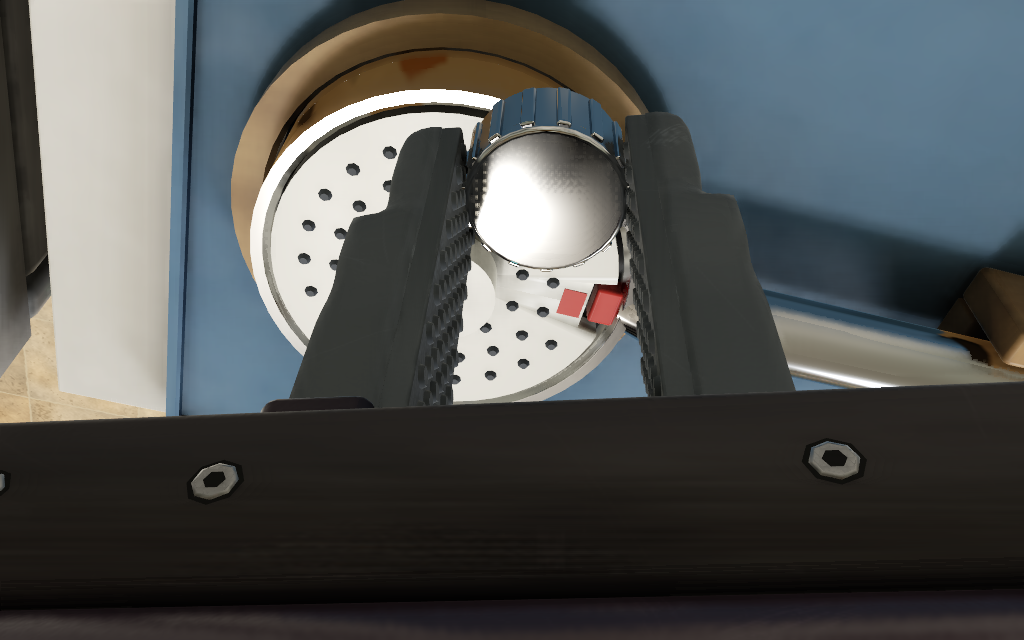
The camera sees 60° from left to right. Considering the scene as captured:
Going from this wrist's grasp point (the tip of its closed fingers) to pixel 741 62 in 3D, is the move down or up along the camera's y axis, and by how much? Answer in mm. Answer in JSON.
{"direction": "up", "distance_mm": 38}

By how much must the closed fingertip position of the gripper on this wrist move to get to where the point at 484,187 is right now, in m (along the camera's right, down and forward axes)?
(-0.011, 0.005, -0.011)

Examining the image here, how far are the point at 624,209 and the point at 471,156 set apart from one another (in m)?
0.027

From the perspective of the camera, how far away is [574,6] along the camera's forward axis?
21.8cm

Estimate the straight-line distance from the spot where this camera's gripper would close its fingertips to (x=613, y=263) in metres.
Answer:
0.069

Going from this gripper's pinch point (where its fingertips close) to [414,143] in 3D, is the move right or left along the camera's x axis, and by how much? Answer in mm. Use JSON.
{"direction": "left", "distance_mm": 23}

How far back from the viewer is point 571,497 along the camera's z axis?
0.070 metres

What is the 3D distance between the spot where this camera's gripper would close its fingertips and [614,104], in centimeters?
6.7

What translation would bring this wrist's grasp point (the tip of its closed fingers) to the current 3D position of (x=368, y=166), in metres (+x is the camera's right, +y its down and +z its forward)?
(-0.040, -0.009, 0.051)

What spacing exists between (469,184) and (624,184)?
0.085ft

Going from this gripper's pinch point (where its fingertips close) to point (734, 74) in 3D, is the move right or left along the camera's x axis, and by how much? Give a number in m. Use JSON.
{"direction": "right", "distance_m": 0.050}

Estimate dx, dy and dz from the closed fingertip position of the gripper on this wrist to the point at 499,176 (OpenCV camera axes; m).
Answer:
(-0.008, 0.003, -0.012)

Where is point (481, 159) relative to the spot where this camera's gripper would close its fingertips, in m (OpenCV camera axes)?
(-0.011, 0.000, -0.014)

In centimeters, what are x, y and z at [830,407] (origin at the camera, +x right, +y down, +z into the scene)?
(2.7, 0.7, 7.5)

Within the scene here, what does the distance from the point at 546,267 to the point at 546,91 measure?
0.100 feet

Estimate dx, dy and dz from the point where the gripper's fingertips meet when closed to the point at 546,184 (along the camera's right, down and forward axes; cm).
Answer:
(0.0, 0.4, -1.2)

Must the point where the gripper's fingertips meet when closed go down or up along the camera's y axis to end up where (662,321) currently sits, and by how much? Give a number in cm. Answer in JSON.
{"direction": "down", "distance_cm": 2.7}

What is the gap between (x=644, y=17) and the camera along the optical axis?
21.9cm

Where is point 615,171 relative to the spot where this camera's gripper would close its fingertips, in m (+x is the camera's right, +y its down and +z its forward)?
(0.011, 0.002, -0.013)

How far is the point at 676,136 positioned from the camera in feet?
0.475
